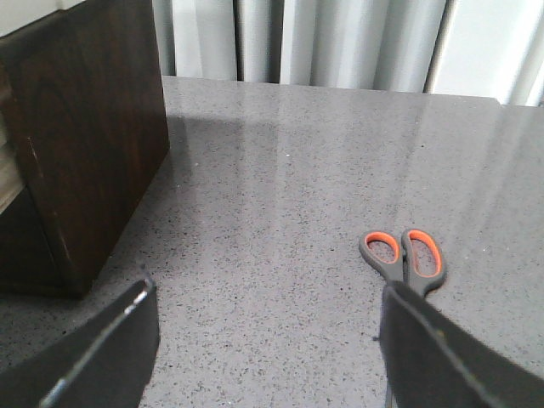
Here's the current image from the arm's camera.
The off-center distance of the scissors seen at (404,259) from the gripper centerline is five inches right.
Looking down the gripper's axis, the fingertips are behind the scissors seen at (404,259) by ten inches.
